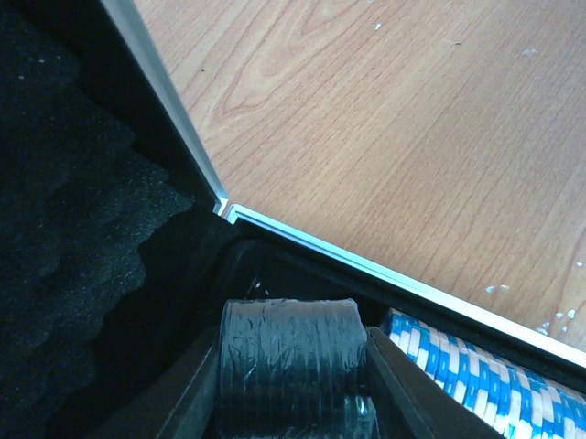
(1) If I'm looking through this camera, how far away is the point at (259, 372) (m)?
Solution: about 0.074 m
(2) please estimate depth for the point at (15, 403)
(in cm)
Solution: about 9.0 cm
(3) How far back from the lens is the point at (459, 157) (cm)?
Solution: about 18.3 cm
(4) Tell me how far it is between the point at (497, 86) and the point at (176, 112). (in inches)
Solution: about 7.4 in
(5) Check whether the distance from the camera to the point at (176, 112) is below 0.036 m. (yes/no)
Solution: no
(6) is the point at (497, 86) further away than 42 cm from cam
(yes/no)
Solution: no
